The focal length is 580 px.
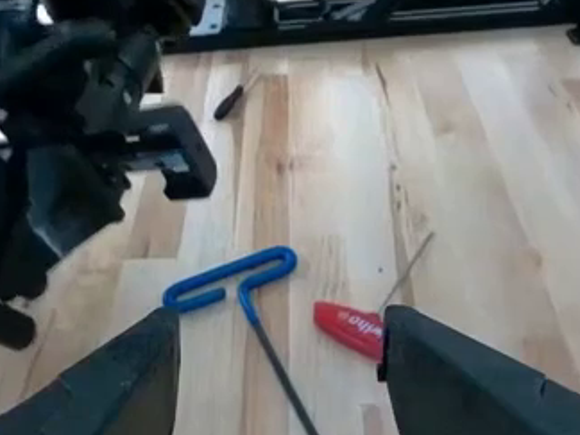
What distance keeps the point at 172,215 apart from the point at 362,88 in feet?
0.81

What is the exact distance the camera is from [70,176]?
11.22 inches

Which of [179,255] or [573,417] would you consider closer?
[573,417]

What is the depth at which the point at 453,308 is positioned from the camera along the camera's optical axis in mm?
405

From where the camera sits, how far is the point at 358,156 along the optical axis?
52.8 centimetres

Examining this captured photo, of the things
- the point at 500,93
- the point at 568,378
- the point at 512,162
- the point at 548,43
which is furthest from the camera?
the point at 548,43

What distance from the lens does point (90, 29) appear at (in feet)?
0.94

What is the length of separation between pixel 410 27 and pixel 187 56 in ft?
0.84

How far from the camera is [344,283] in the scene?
0.42 meters

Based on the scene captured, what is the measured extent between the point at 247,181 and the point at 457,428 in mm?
440

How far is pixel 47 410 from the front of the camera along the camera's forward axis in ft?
0.20

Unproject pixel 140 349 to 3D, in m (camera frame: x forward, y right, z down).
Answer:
(0.081, -0.022, 0.019)

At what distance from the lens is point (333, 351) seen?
1.258 feet

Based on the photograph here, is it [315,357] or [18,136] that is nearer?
[18,136]

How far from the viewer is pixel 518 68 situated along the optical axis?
610mm

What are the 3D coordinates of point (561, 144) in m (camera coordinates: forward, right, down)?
(0.522, 0.231, -0.063)

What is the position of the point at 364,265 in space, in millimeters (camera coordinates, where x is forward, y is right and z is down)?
(435, 53, 36)

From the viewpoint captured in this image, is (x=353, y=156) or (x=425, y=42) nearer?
(x=353, y=156)

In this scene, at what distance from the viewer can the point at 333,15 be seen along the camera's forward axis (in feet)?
2.21

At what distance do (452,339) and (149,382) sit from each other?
4.6cm

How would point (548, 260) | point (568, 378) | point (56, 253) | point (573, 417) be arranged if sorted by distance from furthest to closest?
1. point (548, 260)
2. point (568, 378)
3. point (56, 253)
4. point (573, 417)

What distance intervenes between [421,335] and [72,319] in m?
0.37

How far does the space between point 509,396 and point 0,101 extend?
11.19 inches
